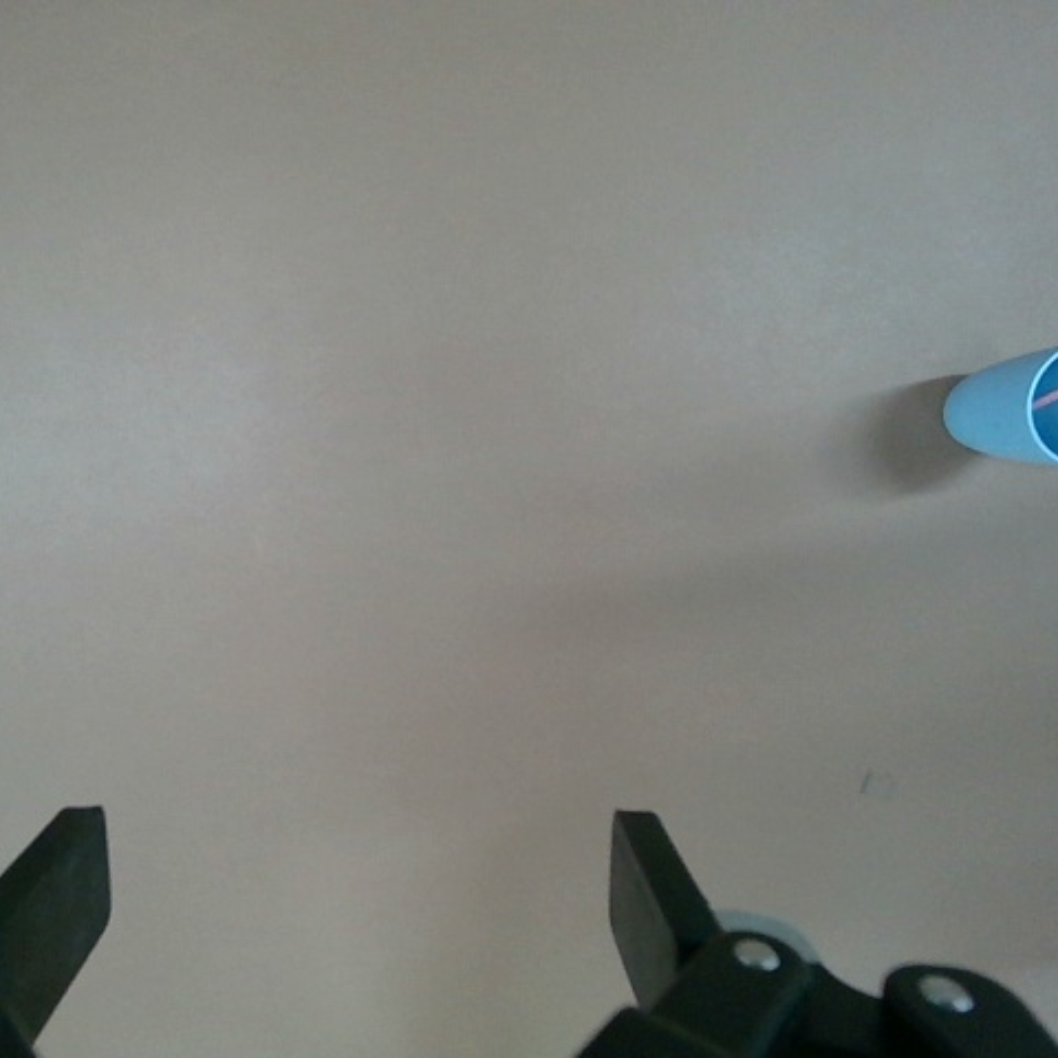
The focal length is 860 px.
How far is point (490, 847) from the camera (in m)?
0.651
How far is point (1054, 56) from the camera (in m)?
0.589
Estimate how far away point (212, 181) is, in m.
0.597
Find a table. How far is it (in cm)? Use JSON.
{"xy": [364, 884], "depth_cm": 65.4}
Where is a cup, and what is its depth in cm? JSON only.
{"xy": [1028, 411], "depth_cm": 51.0}
